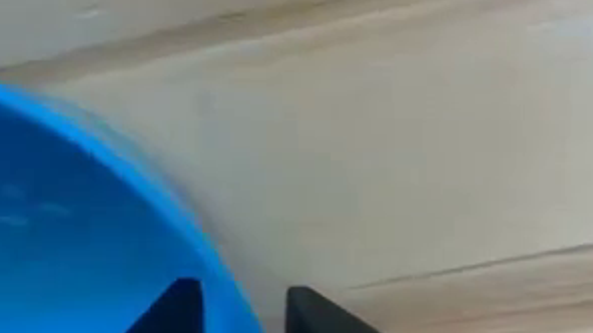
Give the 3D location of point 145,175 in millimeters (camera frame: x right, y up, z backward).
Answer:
(-28, -2, -116)

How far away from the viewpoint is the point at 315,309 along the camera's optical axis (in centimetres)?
9.4

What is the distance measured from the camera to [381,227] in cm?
12.6

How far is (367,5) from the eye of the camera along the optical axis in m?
0.113

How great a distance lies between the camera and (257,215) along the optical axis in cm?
12.3

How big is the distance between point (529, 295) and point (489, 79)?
0.044 metres

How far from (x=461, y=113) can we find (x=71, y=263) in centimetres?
7.7

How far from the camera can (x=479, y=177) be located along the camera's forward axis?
0.124 meters

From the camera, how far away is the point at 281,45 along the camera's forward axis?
11.4cm

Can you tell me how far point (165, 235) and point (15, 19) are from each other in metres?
0.047

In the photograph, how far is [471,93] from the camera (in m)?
0.119

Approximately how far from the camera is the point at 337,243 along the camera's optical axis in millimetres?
126

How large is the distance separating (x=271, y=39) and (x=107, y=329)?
0.065 metres

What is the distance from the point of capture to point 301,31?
113 mm

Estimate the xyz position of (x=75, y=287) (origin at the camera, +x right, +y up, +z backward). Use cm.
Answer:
(-4.3, -2.4, -12.2)

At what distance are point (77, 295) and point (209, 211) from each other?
0.031 m

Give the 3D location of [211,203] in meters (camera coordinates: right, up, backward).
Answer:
(-0.016, -0.007, -0.122)

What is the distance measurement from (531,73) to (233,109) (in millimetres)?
51
